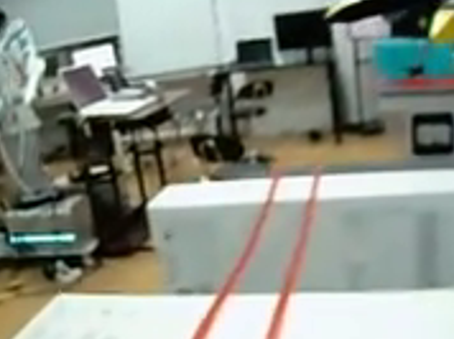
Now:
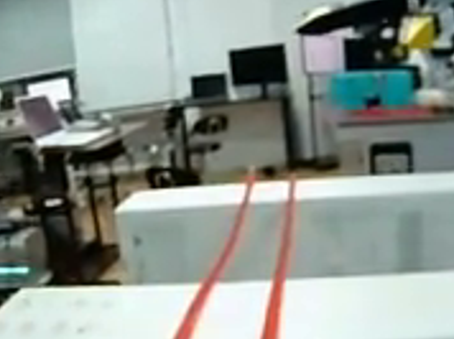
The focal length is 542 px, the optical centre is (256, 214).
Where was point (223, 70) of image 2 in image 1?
[268, 34]
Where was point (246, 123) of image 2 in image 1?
[291, 87]
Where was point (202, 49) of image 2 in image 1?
[247, 13]
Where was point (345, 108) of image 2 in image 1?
[389, 77]
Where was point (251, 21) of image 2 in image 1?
out of view
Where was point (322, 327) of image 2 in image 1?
out of view
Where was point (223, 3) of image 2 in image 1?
out of view
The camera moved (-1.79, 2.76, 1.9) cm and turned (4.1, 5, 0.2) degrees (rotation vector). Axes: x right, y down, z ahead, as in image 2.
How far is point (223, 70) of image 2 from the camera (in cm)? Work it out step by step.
Match in image 1: (268, 34)
Lens distortion: too large to triangulate
Depth ~ 496.2 cm
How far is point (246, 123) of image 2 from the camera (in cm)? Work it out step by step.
Match in image 1: (291, 87)
Lens distortion: small
With the camera's turn undone = (291, 87) rotated by (-4.1, -5, -0.2) degrees = (243, 127)
Disparity in y = 127 - 123 = 4 px, too small to triangulate
Depth ~ 500.8 cm
